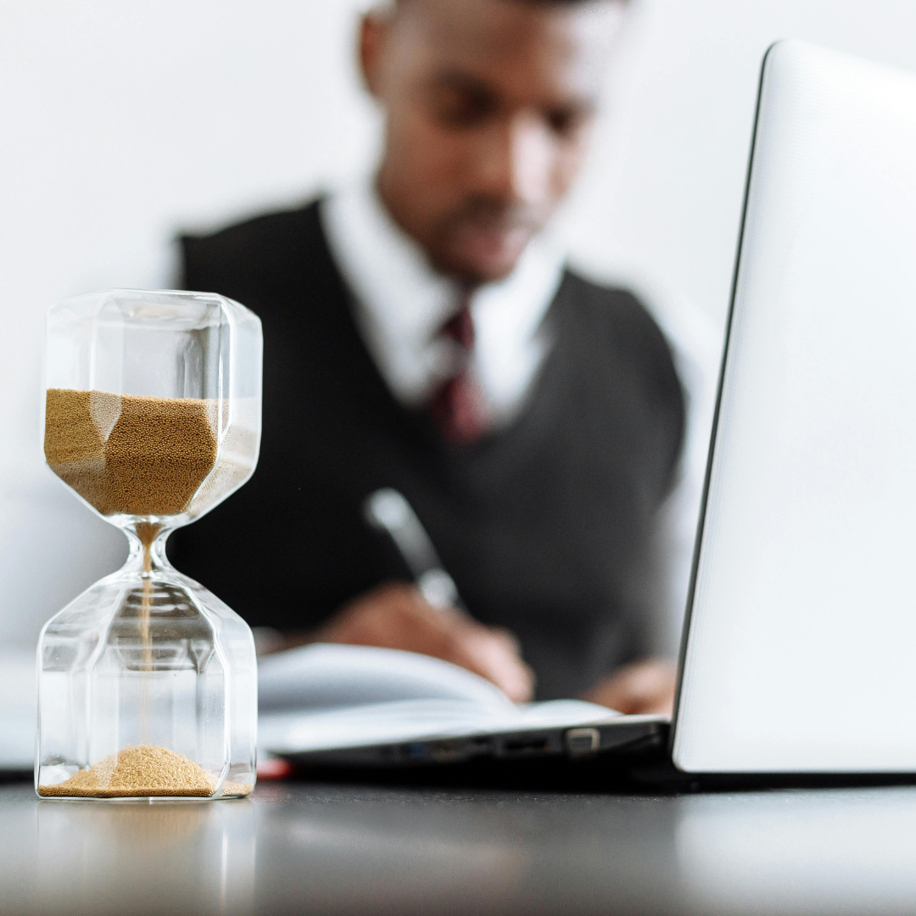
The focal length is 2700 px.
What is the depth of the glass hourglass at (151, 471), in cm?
80.5
